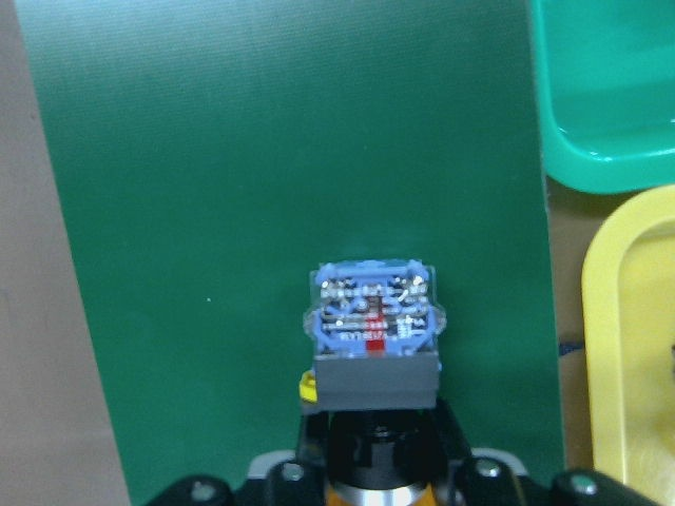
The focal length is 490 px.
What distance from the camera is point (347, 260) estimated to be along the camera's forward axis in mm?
151

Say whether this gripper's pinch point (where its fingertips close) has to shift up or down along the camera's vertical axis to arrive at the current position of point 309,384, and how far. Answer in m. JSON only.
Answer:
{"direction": "up", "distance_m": 0.020}

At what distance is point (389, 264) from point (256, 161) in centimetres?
5.0

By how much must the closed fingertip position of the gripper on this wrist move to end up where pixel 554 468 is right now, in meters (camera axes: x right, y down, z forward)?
(0.060, 0.014, 0.004)

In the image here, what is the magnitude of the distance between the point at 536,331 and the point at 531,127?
6.4 centimetres

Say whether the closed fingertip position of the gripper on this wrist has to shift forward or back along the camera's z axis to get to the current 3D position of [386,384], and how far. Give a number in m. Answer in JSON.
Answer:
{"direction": "back", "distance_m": 0.027}

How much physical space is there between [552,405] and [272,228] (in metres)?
0.107

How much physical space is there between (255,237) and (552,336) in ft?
0.325

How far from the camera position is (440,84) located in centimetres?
14.3

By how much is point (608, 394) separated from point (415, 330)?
0.404ft

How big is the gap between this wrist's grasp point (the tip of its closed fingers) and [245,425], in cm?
4.3

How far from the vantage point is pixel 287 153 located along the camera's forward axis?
146mm

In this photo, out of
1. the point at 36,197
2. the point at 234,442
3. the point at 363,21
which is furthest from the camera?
the point at 36,197

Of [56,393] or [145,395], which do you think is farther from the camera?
[56,393]

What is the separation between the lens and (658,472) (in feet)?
0.782

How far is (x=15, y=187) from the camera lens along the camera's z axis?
0.222m

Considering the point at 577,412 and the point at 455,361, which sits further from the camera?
the point at 577,412

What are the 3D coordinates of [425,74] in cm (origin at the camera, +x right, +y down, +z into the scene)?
(2.4, -5.1, 14.3)

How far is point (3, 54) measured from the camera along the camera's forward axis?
8.39 inches

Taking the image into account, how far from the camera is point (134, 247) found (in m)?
0.150

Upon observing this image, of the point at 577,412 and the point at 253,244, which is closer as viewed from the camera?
the point at 253,244

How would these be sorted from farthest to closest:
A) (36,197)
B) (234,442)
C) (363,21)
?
(36,197) > (234,442) > (363,21)

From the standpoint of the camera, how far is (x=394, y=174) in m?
0.147

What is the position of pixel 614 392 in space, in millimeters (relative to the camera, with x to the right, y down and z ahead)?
(114, 61, 206)

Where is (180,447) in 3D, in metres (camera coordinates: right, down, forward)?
(-0.054, 0.066, 0.161)

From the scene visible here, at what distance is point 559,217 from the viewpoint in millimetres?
221
